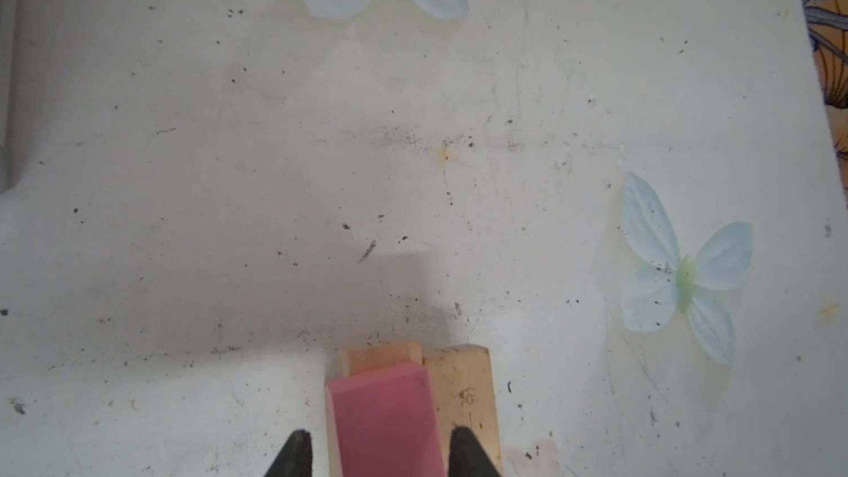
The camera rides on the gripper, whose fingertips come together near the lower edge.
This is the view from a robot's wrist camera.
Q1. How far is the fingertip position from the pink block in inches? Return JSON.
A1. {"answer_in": 0.5}

